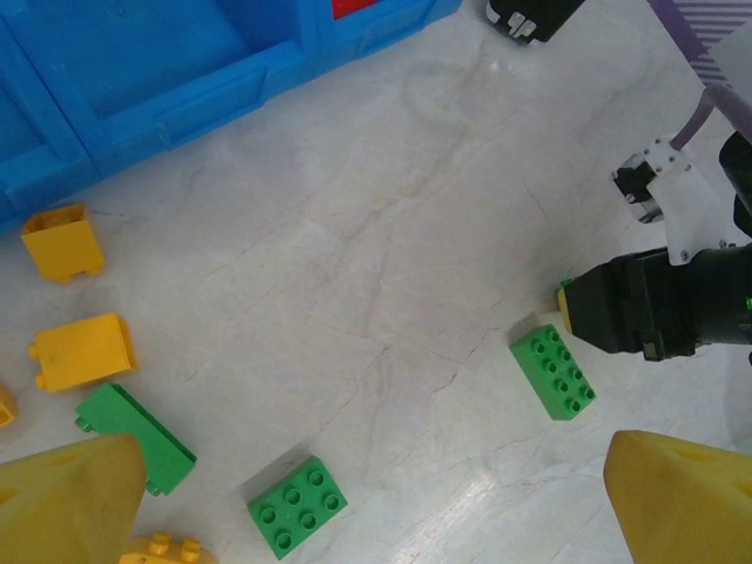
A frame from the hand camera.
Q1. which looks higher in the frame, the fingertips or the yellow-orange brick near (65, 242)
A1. In the frame, the yellow-orange brick near (65, 242) appears higher than the fingertips.

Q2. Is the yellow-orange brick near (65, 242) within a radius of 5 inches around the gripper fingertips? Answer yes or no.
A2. No.

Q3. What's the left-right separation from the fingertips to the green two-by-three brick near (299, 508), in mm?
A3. Around 40 millimetres left.

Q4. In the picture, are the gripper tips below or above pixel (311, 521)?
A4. In the picture, the gripper tips are above pixel (311, 521).

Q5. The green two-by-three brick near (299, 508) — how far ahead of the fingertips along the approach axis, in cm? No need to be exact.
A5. About 11 centimetres along the axis.

